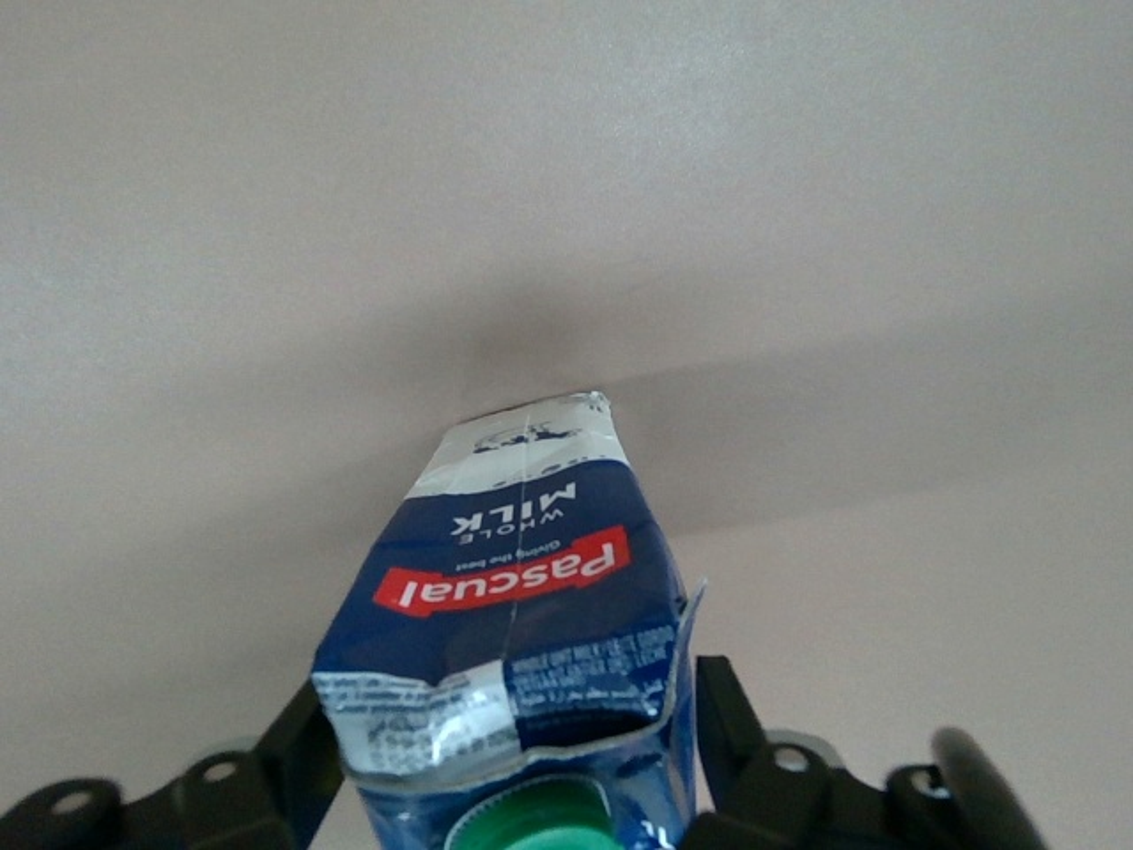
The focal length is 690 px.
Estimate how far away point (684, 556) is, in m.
0.33
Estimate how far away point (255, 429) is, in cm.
31.8
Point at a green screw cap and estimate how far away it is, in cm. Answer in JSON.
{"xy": [556, 813], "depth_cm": 11.8}
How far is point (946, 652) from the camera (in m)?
0.35
